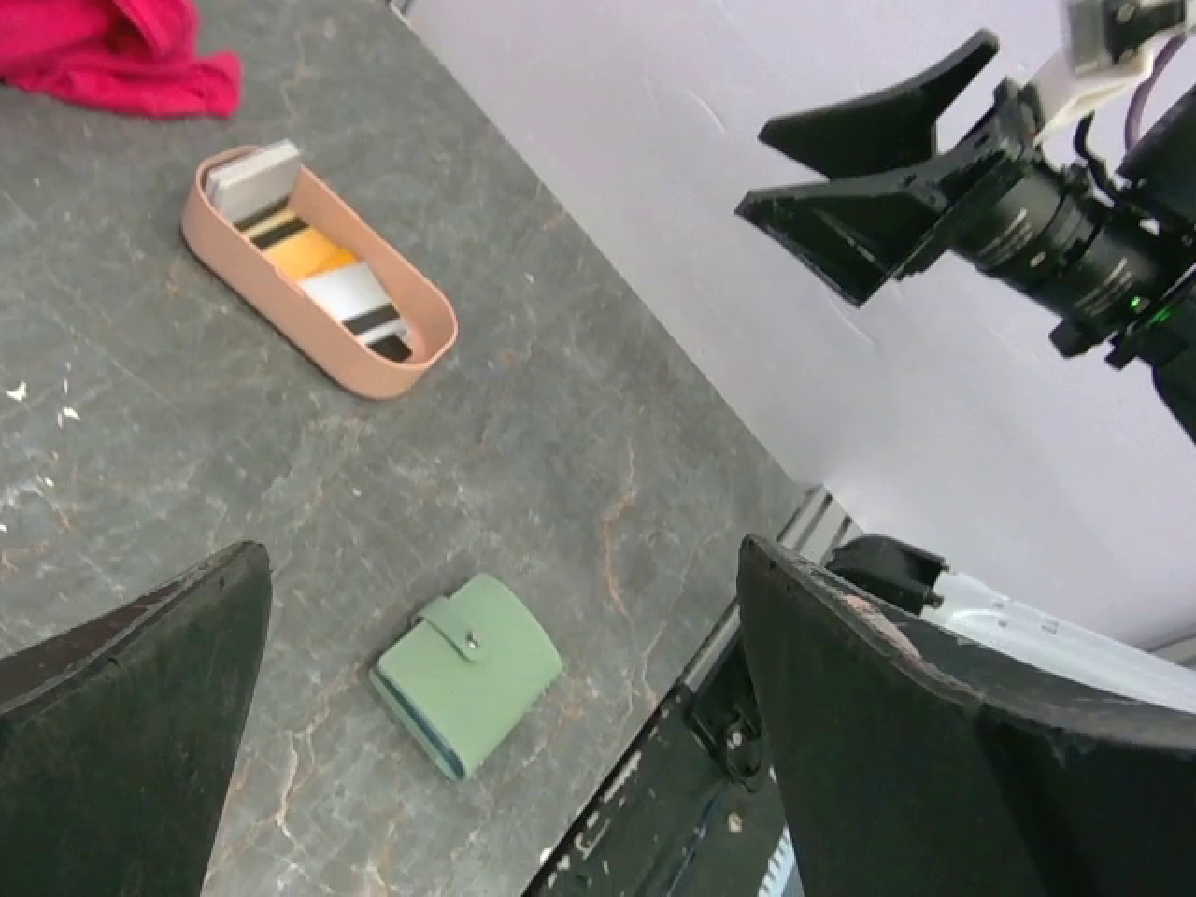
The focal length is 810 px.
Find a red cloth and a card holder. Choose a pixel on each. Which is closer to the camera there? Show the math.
Red cloth: at (86, 51), depth ≈ 51.8 cm
Card holder: at (471, 664), depth ≈ 44.1 cm
Comparison: 44.1 < 51.8
Answer: card holder
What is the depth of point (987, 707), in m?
0.071
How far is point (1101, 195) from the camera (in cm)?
38.7
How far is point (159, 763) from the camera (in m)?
0.100
